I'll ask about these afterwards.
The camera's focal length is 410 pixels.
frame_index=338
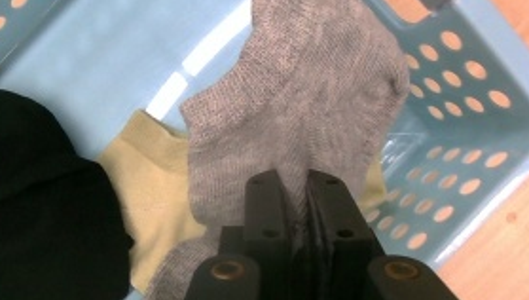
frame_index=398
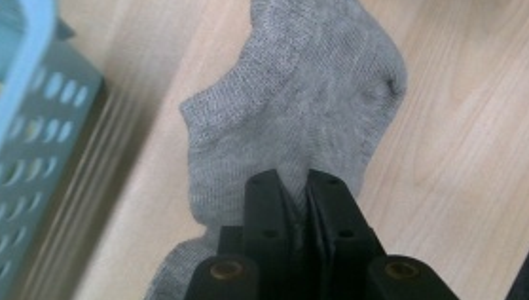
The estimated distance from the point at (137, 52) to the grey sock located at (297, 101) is 0.092 m.
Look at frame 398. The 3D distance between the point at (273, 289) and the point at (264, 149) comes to 0.051 m.
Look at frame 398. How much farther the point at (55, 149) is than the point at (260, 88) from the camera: 0.034 m.
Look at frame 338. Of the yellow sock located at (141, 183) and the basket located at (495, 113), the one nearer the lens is the basket.
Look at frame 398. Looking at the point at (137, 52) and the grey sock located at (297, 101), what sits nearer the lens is the grey sock located at (297, 101).
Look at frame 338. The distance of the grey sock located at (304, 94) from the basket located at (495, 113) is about 0.098 m.
